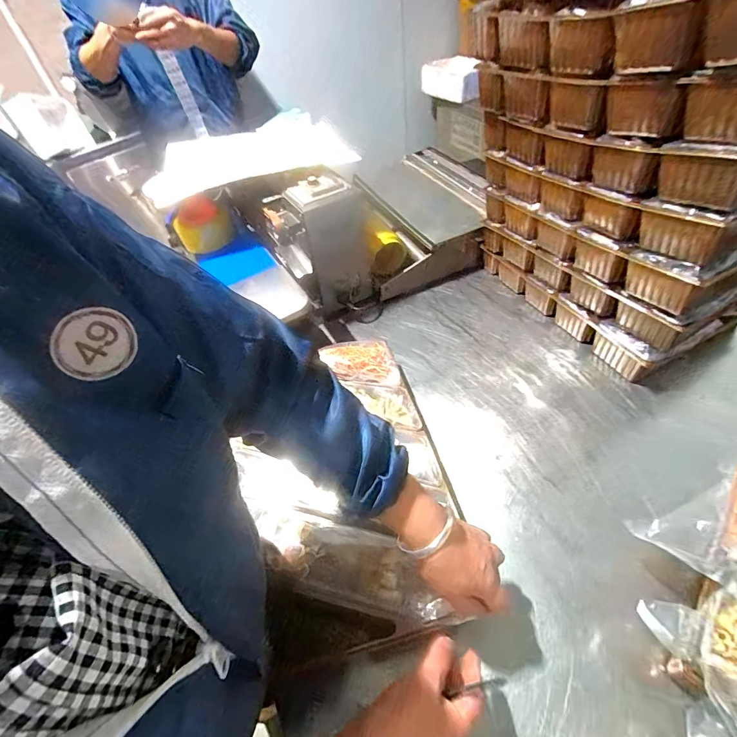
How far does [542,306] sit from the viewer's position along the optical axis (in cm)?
84.0

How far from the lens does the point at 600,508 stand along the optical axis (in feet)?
1.846

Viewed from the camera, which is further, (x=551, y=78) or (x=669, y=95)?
(x=551, y=78)

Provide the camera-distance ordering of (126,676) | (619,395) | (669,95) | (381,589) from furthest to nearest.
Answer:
(619,395) > (669,95) > (381,589) > (126,676)

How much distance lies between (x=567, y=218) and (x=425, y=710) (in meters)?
0.743

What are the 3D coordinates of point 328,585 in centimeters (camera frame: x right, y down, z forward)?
(-4.6, 25.3, 44.9)

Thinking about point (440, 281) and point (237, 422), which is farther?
point (440, 281)

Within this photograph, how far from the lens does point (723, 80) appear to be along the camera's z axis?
0.438 metres

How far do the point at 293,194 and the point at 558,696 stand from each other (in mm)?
878

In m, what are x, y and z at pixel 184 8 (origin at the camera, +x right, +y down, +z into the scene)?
(-0.550, -1.075, 1.152)

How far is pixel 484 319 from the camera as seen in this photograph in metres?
0.852

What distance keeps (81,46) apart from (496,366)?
1.438 meters

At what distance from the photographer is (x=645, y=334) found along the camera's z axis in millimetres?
663

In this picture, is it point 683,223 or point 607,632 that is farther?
point 683,223

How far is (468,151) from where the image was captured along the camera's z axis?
197.7cm

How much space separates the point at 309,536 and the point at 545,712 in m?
0.327

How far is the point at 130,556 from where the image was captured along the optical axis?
13.5 centimetres

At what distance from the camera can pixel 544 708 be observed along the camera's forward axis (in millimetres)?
433

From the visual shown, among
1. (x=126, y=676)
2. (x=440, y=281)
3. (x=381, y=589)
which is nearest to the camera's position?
(x=126, y=676)

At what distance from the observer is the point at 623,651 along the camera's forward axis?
458 millimetres

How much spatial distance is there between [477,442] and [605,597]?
26.3 centimetres

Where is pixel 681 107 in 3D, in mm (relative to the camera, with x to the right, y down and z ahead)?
(418, -348, 515)

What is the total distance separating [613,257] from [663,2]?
31.2cm
